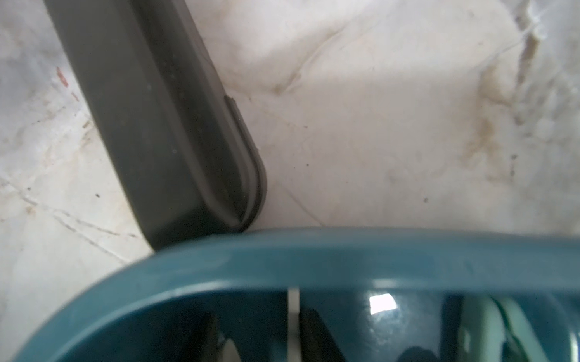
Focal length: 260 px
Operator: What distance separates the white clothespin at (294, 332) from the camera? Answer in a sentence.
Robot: It's 9.0 cm away.
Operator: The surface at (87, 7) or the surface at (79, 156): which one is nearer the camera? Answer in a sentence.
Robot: The surface at (87, 7) is closer.
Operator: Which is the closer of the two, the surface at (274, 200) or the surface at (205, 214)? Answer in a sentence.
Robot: The surface at (205, 214) is closest.
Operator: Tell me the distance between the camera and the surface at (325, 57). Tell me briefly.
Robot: About 9.8 cm.
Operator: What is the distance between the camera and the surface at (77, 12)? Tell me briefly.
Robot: Close to 5.8 cm.
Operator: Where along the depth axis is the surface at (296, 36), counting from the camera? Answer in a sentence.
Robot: The camera is 9.8 cm from the surface at (296, 36).
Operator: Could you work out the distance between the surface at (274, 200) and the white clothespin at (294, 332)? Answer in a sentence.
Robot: I'd say 4.3 cm.
